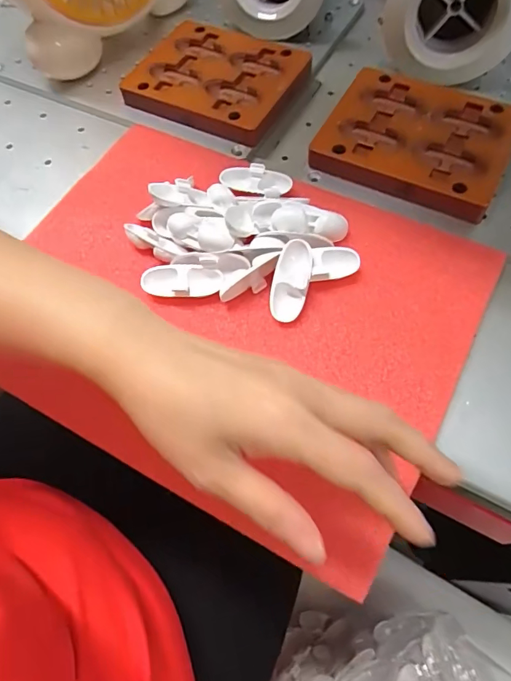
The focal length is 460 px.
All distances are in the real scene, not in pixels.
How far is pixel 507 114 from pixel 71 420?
419 millimetres

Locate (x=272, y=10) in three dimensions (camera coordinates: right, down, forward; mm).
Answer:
(18, -340, 462)

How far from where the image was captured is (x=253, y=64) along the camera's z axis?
43.9 cm

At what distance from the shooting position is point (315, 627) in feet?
1.96

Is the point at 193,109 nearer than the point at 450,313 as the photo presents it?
No

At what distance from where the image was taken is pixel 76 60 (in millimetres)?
441

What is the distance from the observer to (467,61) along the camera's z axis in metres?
0.40

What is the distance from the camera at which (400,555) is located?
2.052 feet

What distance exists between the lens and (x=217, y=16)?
1.676 ft

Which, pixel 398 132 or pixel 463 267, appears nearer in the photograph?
pixel 463 267

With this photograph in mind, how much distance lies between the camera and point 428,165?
1.210 feet

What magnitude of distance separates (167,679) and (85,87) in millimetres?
535

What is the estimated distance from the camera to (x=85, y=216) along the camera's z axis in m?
0.39

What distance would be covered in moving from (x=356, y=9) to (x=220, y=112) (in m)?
0.24

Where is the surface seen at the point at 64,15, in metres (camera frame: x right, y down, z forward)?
(-0.178, -0.303, 0.419)

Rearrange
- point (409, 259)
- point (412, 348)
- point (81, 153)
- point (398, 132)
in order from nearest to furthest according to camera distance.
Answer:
point (412, 348), point (409, 259), point (398, 132), point (81, 153)

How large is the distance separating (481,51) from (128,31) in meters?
0.35

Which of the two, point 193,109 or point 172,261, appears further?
point 193,109

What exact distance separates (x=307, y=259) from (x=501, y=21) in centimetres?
27.1

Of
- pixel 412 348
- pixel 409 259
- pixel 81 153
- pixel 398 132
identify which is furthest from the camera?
pixel 81 153

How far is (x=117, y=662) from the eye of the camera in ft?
0.93

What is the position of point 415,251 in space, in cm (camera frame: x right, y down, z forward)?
(12.3, -6.8, 34.9)

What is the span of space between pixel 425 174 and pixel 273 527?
298mm
